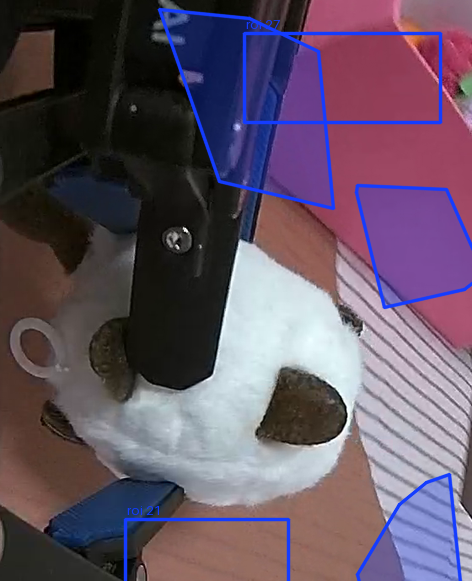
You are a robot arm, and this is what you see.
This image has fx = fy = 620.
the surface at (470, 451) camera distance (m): 0.515
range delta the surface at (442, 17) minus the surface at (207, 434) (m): 0.297
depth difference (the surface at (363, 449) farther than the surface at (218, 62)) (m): 0.273
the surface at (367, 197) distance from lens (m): 0.320
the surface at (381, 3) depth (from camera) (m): 0.228
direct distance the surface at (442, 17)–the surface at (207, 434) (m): 0.410
